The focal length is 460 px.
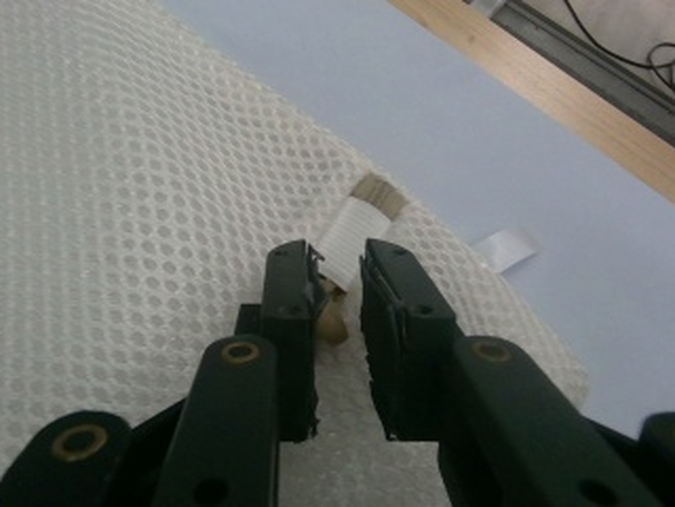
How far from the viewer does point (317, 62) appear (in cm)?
15.1

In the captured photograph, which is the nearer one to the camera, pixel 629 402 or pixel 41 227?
pixel 41 227

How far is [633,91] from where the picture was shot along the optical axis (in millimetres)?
1279

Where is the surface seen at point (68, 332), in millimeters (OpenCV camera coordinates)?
(-57, 17, 93)

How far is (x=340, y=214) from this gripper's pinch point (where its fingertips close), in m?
0.016

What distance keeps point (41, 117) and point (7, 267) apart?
40mm

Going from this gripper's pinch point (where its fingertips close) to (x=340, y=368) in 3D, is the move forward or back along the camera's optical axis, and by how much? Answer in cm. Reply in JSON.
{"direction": "back", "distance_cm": 2.0}

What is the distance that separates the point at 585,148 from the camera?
17.5cm

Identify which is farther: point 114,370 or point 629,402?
point 629,402

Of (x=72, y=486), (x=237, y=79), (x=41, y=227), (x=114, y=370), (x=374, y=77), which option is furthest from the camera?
(x=374, y=77)

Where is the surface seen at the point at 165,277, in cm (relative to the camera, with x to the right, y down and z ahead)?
(-3.4, 0.5, 8.8)

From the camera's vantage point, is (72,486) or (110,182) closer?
(72,486)

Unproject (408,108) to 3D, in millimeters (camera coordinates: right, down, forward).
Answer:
(23, -48, 156)

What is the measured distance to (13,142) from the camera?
0.343ft

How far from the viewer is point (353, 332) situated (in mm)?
96

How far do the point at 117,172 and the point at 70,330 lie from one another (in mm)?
40

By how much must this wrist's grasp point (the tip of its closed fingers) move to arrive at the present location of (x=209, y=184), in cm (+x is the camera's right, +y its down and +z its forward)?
(-3.2, -2.4, 0.4)

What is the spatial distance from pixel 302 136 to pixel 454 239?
0.170 feet

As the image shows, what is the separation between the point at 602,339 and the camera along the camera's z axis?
143mm

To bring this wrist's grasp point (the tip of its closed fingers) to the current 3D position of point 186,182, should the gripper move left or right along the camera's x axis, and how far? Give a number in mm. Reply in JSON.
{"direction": "left", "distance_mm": 37}

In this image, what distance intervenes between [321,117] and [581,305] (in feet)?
0.321

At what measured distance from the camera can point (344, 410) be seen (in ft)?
0.294

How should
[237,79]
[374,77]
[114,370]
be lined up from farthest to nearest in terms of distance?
[374,77] > [237,79] > [114,370]

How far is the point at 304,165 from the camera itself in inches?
5.09

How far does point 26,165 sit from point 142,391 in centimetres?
6.5

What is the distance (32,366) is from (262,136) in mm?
81

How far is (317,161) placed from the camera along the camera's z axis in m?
0.130
